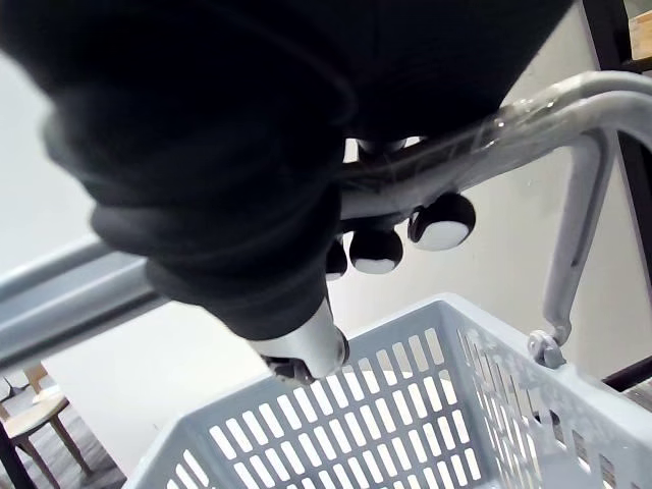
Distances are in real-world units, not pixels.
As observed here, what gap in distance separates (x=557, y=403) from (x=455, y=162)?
0.599 ft

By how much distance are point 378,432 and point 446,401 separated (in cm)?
8.8

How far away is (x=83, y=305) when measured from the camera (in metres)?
0.099

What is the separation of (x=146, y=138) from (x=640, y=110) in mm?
120

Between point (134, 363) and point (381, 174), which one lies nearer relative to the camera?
point (381, 174)

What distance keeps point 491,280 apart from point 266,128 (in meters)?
0.667

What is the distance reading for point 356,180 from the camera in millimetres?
79

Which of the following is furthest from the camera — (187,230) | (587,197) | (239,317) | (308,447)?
(308,447)

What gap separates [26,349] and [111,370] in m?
0.634

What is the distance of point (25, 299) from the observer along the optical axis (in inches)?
3.94

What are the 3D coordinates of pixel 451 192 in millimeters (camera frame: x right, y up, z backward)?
(38, 18, -88)

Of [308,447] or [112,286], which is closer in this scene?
[112,286]

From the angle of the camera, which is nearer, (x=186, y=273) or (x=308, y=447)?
(x=186, y=273)

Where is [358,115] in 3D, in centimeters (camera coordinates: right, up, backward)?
(0.8, 3.0, -6.5)

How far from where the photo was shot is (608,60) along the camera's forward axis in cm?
46.4

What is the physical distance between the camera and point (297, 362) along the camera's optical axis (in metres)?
0.109

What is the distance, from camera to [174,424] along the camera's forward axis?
11.21 inches

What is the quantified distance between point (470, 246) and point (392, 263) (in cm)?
52.5

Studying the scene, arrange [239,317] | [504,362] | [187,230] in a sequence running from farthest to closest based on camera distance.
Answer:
1. [504,362]
2. [239,317]
3. [187,230]

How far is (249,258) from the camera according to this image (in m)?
0.062

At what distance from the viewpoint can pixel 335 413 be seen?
0.986 ft

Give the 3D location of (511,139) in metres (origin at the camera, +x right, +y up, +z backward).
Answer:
(0.048, 0.029, -0.076)

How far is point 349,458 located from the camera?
1.013 ft
